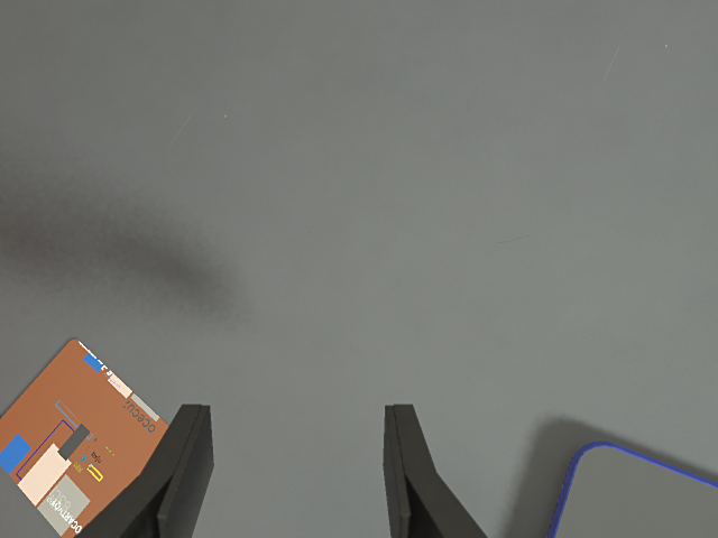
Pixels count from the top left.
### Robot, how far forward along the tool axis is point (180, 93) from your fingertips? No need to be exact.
approximately 18 cm

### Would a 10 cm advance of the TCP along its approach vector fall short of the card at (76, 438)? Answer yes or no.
no

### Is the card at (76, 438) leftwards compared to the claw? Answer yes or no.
yes

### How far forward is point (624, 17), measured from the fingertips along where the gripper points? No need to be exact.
approximately 14 cm

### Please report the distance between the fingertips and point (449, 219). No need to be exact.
approximately 12 cm

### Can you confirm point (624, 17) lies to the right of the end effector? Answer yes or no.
yes

